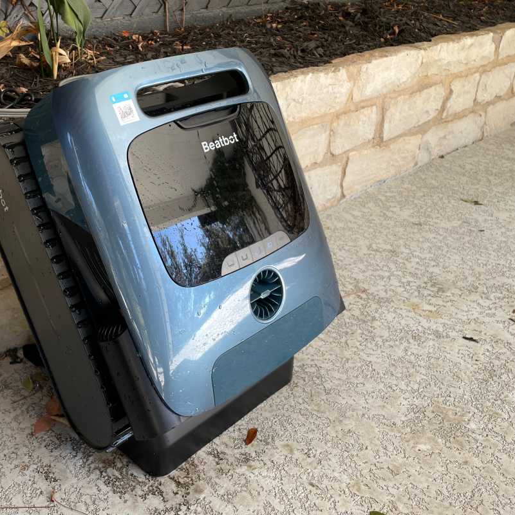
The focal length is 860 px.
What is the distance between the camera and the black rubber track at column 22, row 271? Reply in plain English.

Around 1.014 metres.

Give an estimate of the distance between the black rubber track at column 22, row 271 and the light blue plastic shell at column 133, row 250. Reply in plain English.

Estimated: 0.177 metres.

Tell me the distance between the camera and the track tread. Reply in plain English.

Its depth is about 0.957 metres.

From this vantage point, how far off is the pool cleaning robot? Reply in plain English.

Roughly 0.918 metres.

